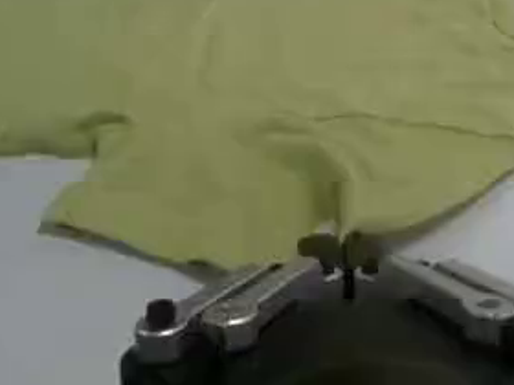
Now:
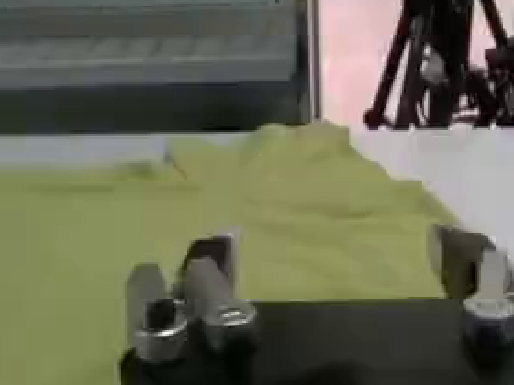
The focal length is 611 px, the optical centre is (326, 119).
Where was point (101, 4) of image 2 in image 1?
out of view
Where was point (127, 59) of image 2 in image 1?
out of view
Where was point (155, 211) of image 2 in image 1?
out of view
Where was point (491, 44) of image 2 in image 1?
out of view
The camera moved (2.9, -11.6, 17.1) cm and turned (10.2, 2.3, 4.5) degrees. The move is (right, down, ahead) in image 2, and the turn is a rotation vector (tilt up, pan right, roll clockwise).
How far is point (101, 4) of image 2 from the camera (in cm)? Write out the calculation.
Same point in image 1: out of view, so can't triangulate
Estimated depth ≈ 126.9 cm
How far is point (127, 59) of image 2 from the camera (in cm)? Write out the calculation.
Same point in image 1: out of view, so can't triangulate
Estimated depth ≈ 95.8 cm
